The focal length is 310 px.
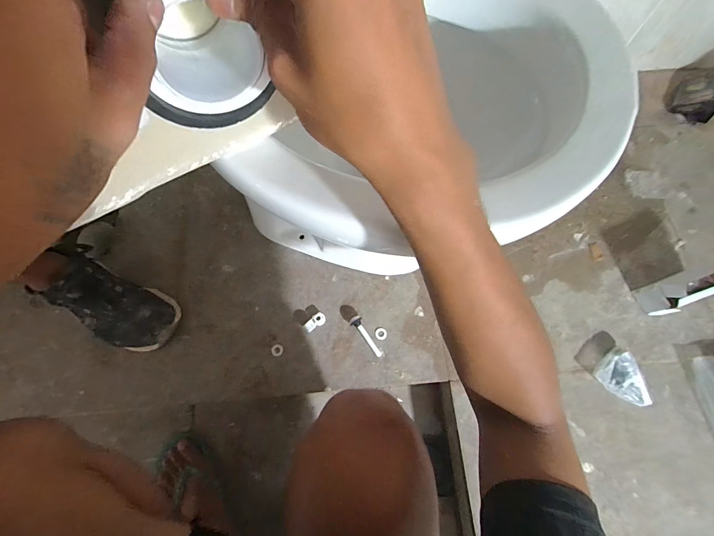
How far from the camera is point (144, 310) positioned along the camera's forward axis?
22.34 inches

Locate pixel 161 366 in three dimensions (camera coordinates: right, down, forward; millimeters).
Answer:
(-352, 177, 567)

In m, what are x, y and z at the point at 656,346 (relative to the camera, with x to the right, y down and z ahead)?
(0.530, 0.138, 0.556)

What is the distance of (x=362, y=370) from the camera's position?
0.56 metres

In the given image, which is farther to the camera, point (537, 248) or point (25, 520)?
point (537, 248)

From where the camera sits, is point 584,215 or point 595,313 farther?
point 584,215

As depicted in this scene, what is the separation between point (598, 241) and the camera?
62.6 cm

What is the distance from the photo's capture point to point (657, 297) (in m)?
0.56

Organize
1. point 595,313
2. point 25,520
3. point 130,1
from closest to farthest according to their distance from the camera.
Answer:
point 130,1
point 25,520
point 595,313

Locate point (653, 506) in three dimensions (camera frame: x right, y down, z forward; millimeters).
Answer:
(469, 377, 498)

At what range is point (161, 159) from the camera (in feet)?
0.76

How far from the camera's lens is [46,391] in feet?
1.83

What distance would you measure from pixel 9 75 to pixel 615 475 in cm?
77.4

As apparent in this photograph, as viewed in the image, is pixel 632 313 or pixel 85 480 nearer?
pixel 85 480

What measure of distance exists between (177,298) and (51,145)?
1.869 ft

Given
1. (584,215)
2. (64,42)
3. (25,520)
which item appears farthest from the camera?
(584,215)

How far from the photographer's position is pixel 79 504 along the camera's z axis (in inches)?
11.86

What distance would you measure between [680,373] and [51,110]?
83.2cm

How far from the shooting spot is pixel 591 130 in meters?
0.26

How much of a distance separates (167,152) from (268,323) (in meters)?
0.41

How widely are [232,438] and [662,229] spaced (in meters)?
0.95

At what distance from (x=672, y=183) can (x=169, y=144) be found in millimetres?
921

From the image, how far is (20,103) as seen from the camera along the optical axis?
0.09 metres
